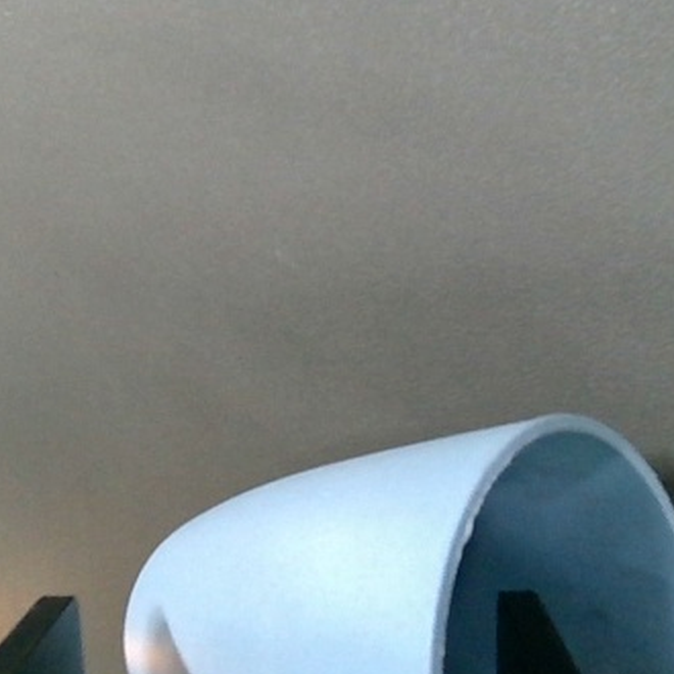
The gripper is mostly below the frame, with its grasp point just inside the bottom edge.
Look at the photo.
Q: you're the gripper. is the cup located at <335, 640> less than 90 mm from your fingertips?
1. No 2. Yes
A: 2
